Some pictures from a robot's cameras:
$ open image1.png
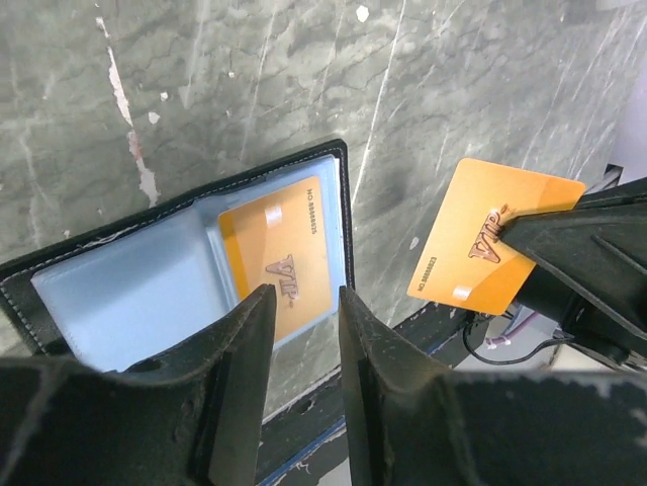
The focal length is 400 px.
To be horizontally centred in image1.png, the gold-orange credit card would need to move left.
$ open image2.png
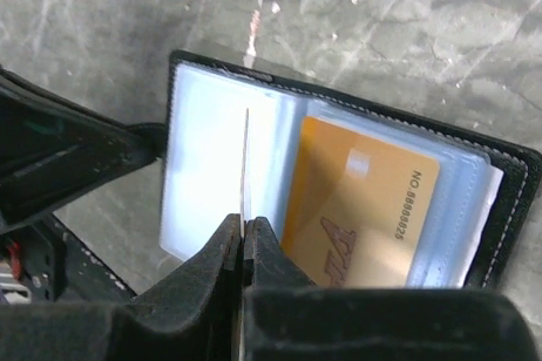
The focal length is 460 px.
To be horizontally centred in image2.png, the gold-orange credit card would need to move left.
